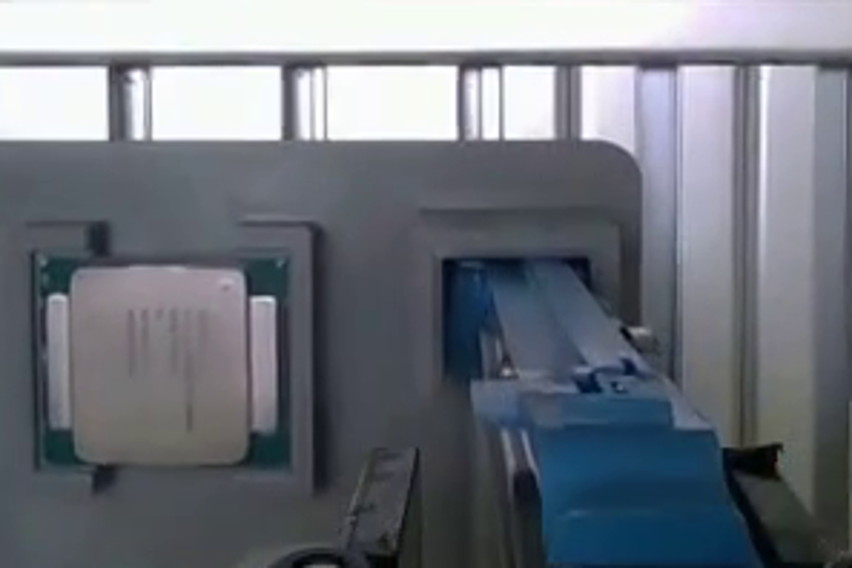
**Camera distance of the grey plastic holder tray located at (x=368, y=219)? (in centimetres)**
25.4

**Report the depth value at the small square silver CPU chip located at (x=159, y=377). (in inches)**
9.5

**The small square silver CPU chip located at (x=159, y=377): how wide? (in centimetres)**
3.8

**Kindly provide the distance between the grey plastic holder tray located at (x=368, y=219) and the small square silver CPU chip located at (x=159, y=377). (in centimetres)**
5.6

